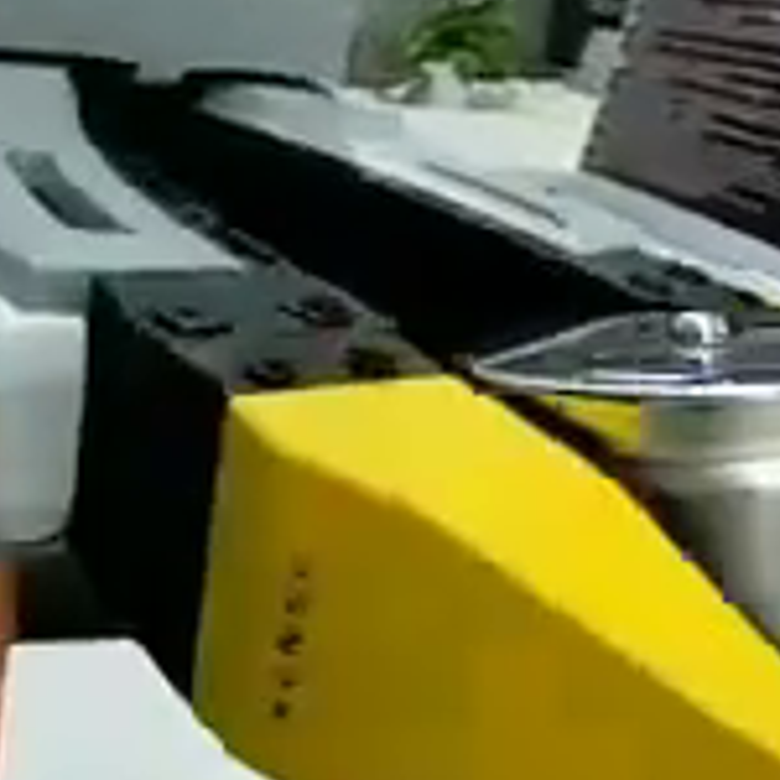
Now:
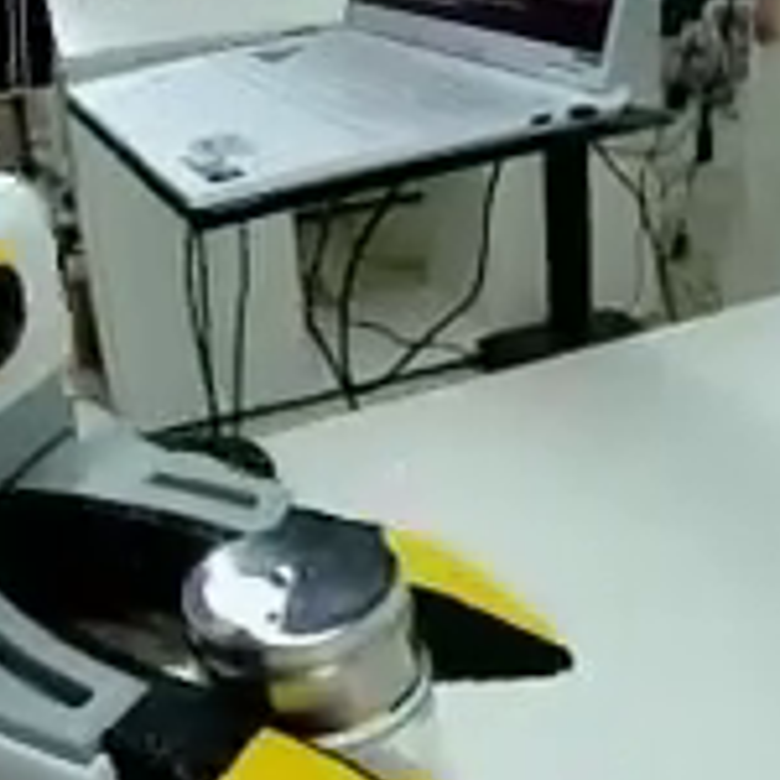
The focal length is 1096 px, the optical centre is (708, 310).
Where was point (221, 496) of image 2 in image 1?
moved
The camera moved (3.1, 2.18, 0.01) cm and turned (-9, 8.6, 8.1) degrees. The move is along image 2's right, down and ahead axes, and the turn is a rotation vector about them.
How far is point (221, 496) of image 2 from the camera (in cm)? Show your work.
In image 1: it moved, so can't triangulate
Depth ≈ 22.7 cm
